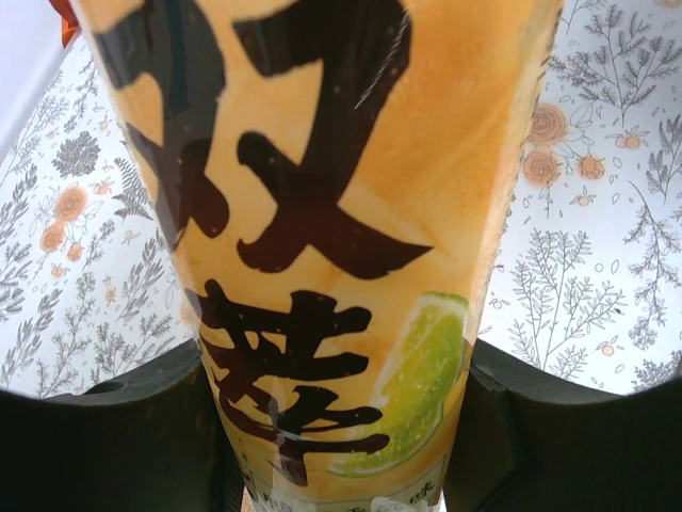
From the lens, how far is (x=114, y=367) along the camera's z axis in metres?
0.40

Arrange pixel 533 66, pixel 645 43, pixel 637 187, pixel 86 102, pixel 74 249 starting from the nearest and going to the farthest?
pixel 533 66, pixel 637 187, pixel 645 43, pixel 74 249, pixel 86 102

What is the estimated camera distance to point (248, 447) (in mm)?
86

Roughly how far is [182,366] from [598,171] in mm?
366

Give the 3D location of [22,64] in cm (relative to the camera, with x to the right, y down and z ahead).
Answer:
(-39.5, -24.1, 52.0)

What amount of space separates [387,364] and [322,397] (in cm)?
1.3

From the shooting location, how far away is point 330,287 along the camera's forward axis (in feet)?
0.20

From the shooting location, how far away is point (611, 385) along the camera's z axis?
0.30 meters

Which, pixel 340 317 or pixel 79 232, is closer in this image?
pixel 340 317

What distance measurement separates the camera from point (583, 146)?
1.140ft

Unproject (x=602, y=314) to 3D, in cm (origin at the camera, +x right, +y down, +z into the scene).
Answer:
(20.2, 4.3, 31.4)

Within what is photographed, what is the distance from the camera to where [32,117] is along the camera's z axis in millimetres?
505

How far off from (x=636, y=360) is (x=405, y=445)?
30.4 cm

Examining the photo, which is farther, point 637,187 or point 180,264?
point 637,187

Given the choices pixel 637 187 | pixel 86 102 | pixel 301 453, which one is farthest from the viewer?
pixel 86 102

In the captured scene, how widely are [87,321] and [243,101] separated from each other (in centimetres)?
44.6

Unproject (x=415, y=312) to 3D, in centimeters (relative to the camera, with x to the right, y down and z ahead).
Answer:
(1.2, 0.9, 6.5)

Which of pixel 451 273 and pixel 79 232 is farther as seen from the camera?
pixel 79 232

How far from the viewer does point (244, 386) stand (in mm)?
75

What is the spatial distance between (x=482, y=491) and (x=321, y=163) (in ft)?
0.24

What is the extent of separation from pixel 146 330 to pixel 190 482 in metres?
0.36

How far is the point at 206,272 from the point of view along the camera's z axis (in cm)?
6.4

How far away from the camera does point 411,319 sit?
0.215 ft
